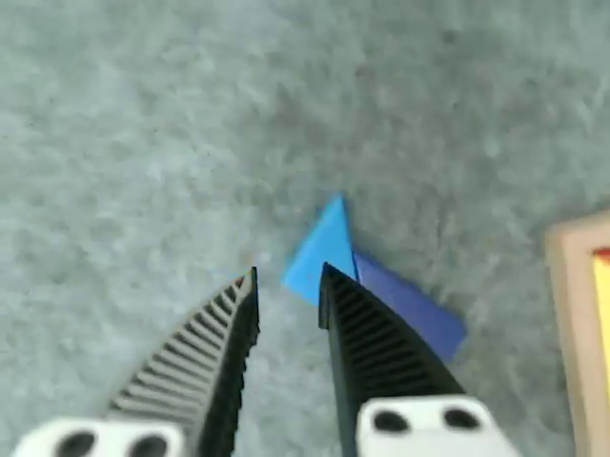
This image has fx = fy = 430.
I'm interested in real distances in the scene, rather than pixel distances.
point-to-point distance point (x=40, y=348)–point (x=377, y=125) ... 14.3 cm.
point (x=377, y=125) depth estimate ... 14.4 cm.
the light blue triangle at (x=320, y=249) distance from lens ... 14.5 cm.
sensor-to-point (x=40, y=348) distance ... 15.5 cm.
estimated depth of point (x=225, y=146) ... 14.3 cm.
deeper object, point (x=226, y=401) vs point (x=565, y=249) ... Point (x=565, y=249).
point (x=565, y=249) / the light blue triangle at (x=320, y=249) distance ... 8.3 cm.
